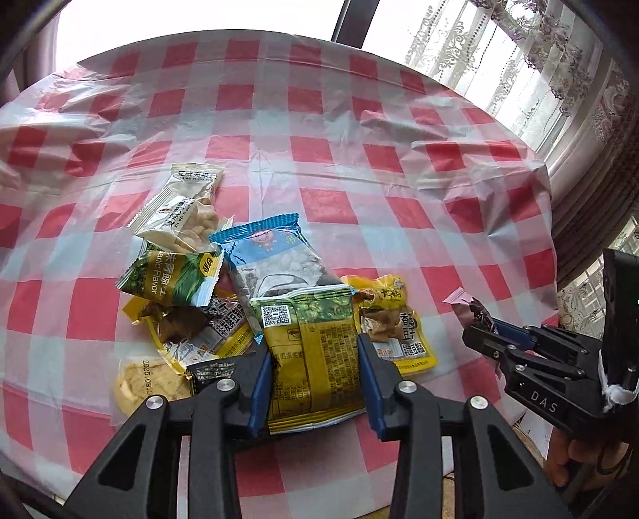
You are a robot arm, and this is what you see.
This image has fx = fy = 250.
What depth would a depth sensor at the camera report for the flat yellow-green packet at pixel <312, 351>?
103mm
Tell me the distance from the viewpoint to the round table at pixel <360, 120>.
346mm
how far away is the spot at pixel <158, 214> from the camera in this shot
166mm
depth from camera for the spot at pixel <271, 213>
232mm
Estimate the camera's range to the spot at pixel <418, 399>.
68mm
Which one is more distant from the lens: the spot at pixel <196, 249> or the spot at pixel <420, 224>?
The spot at pixel <420, 224>
